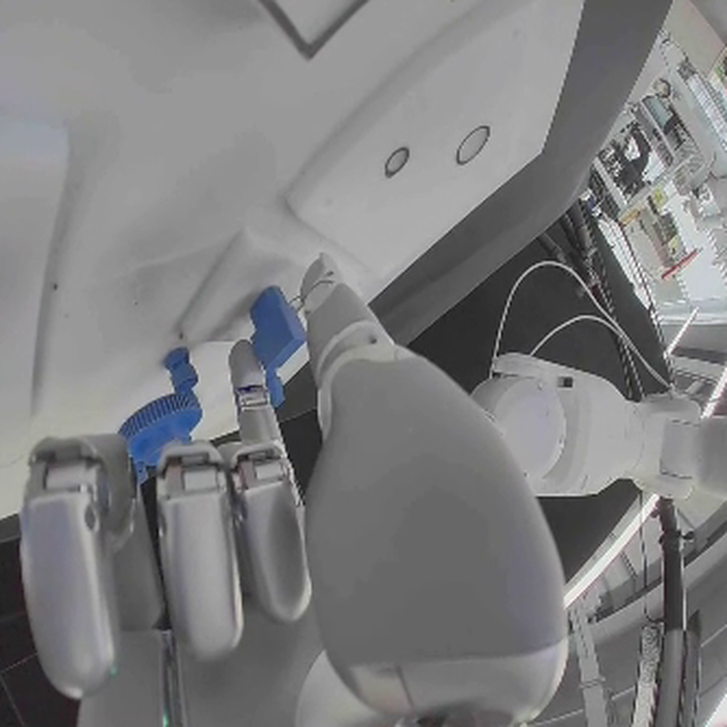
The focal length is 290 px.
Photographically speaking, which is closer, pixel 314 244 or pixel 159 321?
pixel 159 321

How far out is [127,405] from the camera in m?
0.132

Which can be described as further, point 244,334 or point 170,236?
point 244,334

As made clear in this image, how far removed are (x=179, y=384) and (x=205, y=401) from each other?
0.083 meters

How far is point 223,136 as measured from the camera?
6.8 centimetres

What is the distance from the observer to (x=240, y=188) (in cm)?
8.7

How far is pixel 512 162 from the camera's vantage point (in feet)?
0.599

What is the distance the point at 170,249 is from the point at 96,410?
94mm

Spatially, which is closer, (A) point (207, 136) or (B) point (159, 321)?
(A) point (207, 136)

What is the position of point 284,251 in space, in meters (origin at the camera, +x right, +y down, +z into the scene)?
(-0.035, -0.041, 0.126)

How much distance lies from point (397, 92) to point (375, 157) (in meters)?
0.023

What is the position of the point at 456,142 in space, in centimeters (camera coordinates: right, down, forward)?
(4.6, -8.6, 12.7)

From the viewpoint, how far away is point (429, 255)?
0.271 metres

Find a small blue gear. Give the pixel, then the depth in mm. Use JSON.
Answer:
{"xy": [151, 425], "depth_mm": 145}

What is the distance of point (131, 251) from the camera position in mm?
73

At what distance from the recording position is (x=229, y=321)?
13.4 centimetres

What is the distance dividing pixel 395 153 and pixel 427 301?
31.8 cm

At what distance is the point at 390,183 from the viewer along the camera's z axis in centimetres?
12.6
